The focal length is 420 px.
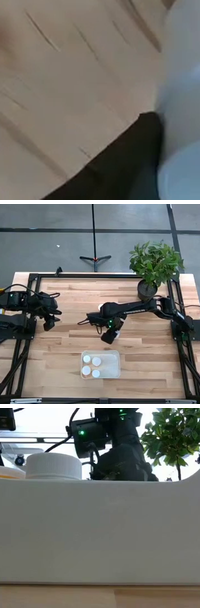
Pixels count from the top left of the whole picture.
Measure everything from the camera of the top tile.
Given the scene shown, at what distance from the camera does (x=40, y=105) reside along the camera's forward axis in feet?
0.611

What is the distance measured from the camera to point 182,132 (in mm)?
91

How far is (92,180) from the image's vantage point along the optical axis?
0.073 metres

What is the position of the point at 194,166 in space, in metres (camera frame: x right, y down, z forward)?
(0.020, 0.014, 0.089)

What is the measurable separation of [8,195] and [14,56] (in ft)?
0.290

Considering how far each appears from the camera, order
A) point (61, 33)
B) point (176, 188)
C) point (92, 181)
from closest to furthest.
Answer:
point (92, 181) → point (176, 188) → point (61, 33)

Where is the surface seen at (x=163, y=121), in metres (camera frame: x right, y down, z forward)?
(0.015, 0.005, 0.098)

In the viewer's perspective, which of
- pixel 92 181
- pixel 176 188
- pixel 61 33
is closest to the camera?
pixel 92 181

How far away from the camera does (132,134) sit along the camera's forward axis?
9.2 cm

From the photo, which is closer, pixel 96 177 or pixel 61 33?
pixel 96 177

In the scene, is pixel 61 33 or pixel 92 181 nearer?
pixel 92 181

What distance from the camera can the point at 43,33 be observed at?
16.2 centimetres

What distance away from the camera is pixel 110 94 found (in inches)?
6.89

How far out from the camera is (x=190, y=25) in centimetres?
11.9

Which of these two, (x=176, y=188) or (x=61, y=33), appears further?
(x=61, y=33)

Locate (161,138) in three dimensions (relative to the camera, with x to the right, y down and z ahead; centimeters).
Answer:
(1.4, 0.9, 9.3)

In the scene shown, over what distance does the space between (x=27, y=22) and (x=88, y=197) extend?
0.347ft

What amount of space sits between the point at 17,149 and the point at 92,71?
0.061 meters

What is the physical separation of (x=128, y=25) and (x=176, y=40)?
1.37 inches

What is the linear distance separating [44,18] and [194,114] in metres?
0.085

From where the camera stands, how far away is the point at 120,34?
155 millimetres

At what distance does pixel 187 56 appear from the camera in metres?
0.106
